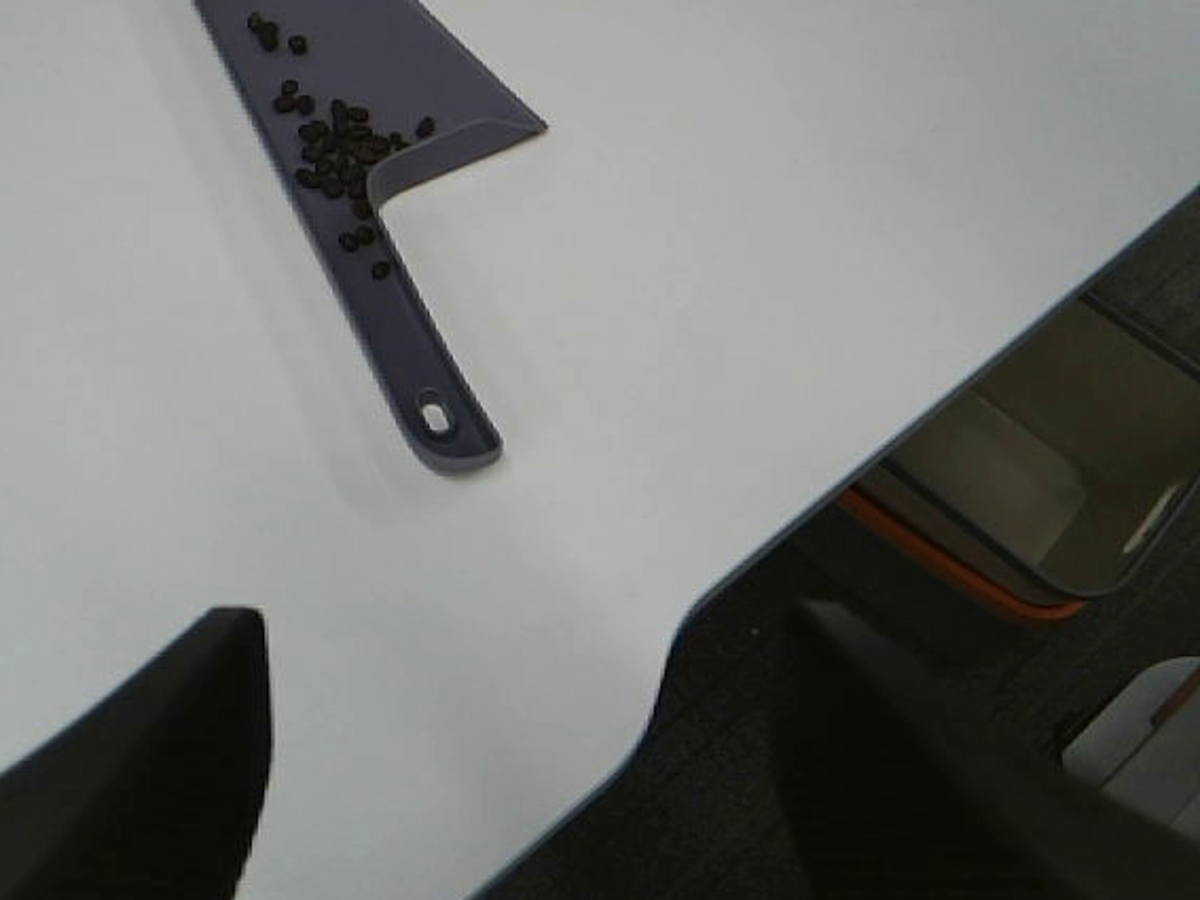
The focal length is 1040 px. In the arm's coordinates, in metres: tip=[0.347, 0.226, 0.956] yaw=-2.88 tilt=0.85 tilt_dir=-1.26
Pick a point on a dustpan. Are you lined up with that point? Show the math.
Dustpan: pixel (398, 70)
Going straight down, the gripper lands at: (538, 853)
Gap right in the image: about -0.062 m
Gap up in the image: about 0.330 m
Image right, in the arm's axes = (cos(yaw), sin(yaw)) = (cos(-2.88), sin(-2.88)) = (-0.966, -0.259)
Image up, in the arm's axes = (-sin(yaw), cos(yaw)) = (0.259, -0.966)
Move = gap right * image right + gap up * image up = -0.062 * (-0.966, -0.259) + 0.330 * (0.259, -0.966) = (0.145, -0.303) m
Target = tip + move = (0.347, 0.226) + (0.145, -0.303) = (0.492, -0.077) m
Length of the move = sqrt(0.145^2 + (-0.303)^2) = 0.336 m
Lined up (within 0.02 m)? 0.336 >= 0.02, so no
